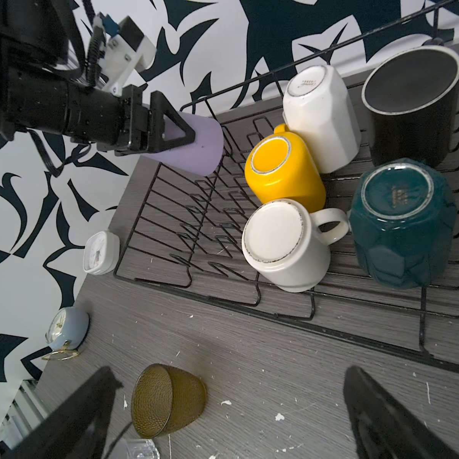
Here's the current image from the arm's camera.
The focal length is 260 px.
So, the teal mug @ (404, 207) or the dish rack @ (182, 257), which would you say is closer to the gripper's fingertips? -> the teal mug
Where is the white ceramic mug @ (319, 115) relative to the dish rack @ (182, 257) in the image, left or right? -> right
To get the white ceramic mug @ (319, 115) over to the teal mug @ (404, 207), would it have to move closer to the camera or farther from the camera? -> closer
Toward the white ceramic mug @ (319, 115), does the dish rack @ (182, 257) need to move up or down in the image? -> up
